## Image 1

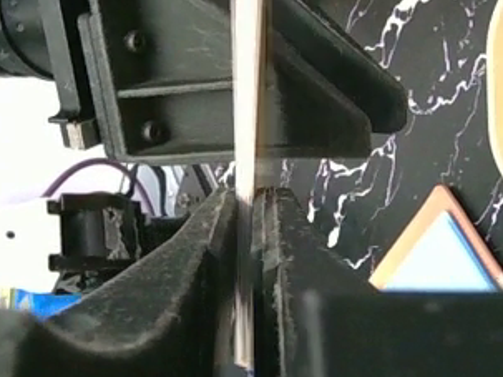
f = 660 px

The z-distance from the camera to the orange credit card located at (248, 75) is 13 centimetres.
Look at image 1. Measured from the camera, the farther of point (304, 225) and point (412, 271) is point (412, 271).
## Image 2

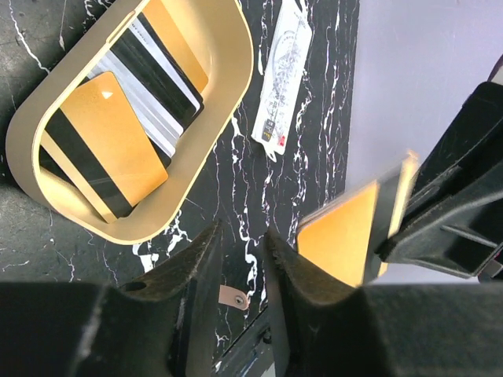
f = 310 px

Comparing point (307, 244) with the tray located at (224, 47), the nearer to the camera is point (307, 244).
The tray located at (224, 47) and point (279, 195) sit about 23 centimetres from each other.
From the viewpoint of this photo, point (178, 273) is 9 centimetres away.
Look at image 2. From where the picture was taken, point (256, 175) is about 37 centimetres away.
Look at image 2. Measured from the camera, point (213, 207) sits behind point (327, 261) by 19 centimetres.
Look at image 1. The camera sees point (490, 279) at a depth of 30 centimetres.
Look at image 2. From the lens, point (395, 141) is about 64 centimetres away.
